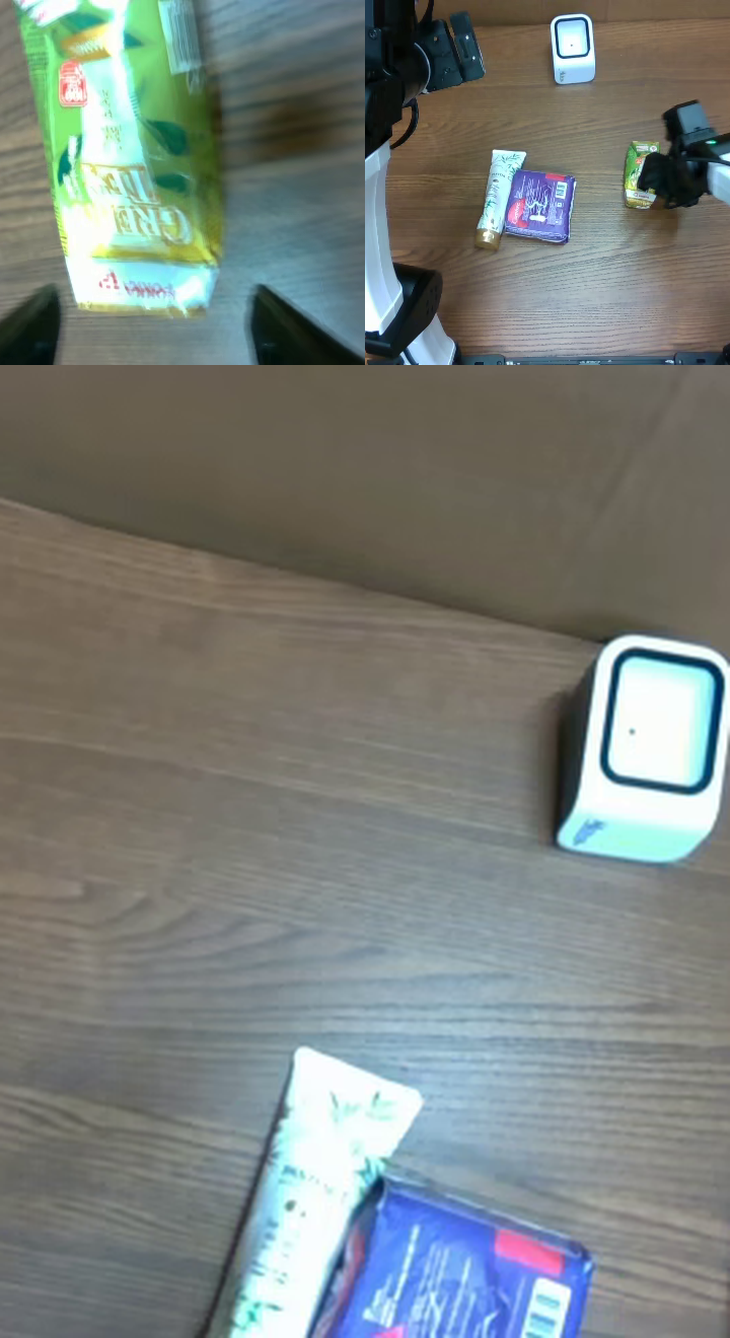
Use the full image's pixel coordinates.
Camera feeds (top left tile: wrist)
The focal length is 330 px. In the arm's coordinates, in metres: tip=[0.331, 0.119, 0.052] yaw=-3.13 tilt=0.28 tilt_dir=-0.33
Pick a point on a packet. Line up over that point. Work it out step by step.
Packet: at (127, 152)
Going straight down, the gripper lands at: (169, 263)
Error right in the image: about -0.015 m
Error up in the image: about 0.038 m
Image right, in the arm's axes = (cos(yaw), sin(yaw)) = (cos(-3.13), sin(-3.13)) = (-1.000, -0.012)
Image up, in the arm's axes = (-sin(yaw), cos(yaw)) = (0.012, -1.000)
Move = error right * image right + error up * image up = -0.015 * (-1.000, -0.012) + 0.038 * (0.012, -1.000) = (0.015, -0.038) m
Goal = tip + move = (0.331, 0.119) + (0.015, -0.038) = (0.346, 0.081) m
Length of the move = sqrt(0.015^2 + (-0.038)^2) = 0.041 m
Lined up before moving (within 0.02 m)? 0.041 >= 0.02, so no
